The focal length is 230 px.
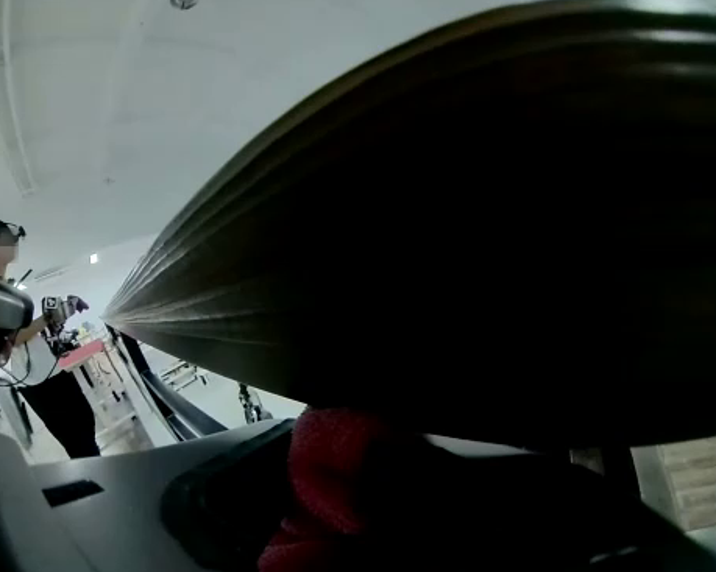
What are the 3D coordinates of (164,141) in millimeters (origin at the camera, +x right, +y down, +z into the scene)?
(-3214, -2573, 2950)

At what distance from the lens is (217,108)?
2.963m

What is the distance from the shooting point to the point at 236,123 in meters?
3.527

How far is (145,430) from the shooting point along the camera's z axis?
124.1 centimetres

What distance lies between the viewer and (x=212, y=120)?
3.164 metres

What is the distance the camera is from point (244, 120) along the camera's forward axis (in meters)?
3.538

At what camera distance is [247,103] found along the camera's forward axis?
3.183 m

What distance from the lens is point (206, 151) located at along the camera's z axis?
383.7 centimetres

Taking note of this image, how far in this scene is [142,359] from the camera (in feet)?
1.811

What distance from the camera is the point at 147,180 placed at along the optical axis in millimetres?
3253
